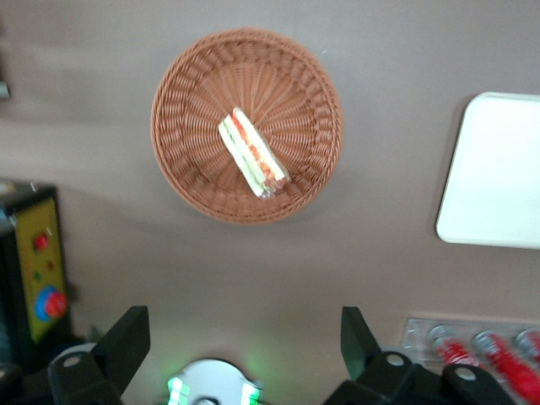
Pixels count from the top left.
camera frame is x right, y down, z forward. where is the sandwich, in cm?
(-2.7, -7.7, 47.0)
